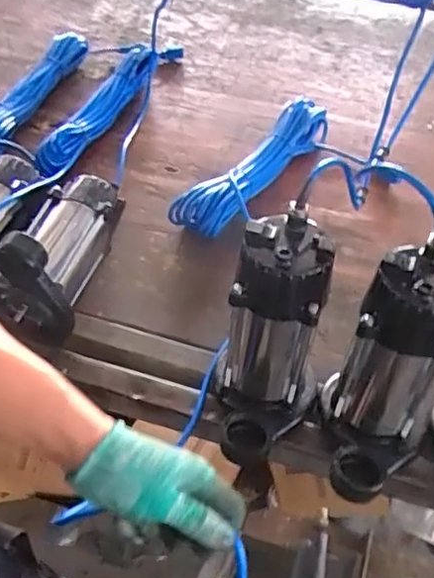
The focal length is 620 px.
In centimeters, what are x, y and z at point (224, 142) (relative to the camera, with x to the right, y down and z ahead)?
(1.1, -23.9, 103.6)

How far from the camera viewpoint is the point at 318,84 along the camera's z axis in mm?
1167

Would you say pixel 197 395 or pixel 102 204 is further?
pixel 102 204

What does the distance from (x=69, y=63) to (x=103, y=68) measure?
0.068m

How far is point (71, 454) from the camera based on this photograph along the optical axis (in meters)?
0.450

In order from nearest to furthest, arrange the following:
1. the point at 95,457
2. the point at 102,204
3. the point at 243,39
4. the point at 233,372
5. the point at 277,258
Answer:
the point at 95,457
the point at 277,258
the point at 233,372
the point at 102,204
the point at 243,39

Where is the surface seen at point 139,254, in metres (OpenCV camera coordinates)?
(-0.110, -0.047, 0.877)

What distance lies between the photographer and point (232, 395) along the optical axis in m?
0.708

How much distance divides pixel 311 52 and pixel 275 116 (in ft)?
0.743

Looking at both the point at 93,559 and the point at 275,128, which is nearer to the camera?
the point at 275,128

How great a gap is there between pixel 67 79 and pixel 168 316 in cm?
53.9

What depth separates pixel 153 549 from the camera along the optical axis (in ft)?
4.342

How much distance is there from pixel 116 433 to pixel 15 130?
2.354 ft

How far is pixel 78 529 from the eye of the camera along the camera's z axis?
4.339ft

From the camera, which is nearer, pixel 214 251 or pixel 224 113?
pixel 214 251

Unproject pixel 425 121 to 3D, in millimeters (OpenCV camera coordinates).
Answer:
(353, -283, 1093)

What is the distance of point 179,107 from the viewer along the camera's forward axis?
1.111 metres

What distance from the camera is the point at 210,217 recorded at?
0.886 m

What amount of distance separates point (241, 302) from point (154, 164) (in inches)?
18.88

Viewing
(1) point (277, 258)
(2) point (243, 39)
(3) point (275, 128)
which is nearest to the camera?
(1) point (277, 258)

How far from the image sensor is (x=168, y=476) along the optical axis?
45.2cm

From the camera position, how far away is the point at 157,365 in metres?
0.764

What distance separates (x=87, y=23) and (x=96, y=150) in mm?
430
